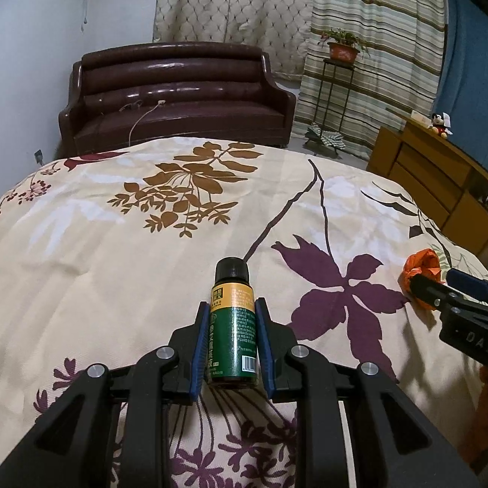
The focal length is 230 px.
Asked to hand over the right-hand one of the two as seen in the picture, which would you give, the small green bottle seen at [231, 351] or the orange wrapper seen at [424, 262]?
The orange wrapper
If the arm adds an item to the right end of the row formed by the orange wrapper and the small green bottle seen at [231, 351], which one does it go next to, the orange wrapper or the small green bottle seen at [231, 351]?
The orange wrapper
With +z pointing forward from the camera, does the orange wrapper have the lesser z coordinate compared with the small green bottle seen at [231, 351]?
No
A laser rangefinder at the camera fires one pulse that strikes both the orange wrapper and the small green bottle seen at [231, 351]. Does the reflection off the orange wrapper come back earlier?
No
